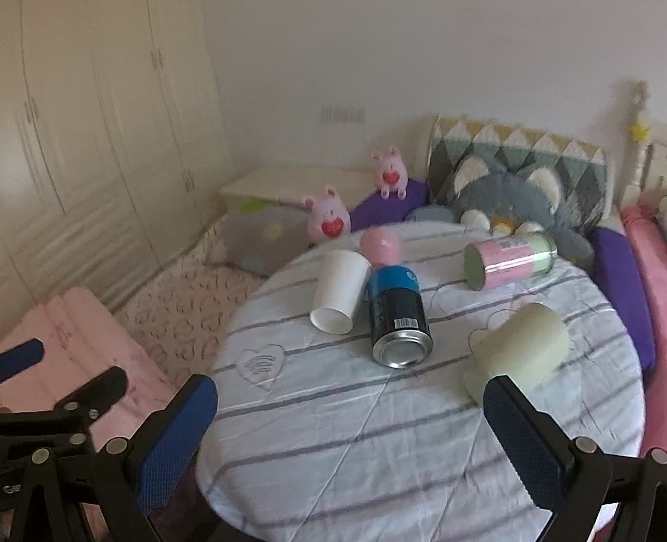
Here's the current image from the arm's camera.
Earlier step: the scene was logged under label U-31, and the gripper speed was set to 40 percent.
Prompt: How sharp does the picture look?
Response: It looks a little soft and hazy, though the main objects are still clear.

Prompt: Say which is more distant from the camera: the pale green cup at pixel x=517, y=347 or the spot at pixel x=339, y=291.
Response: The spot at pixel x=339, y=291

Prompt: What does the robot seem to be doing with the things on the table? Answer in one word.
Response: Grasping

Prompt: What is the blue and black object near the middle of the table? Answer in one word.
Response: Can

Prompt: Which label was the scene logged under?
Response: The scene was logged under label U-31.

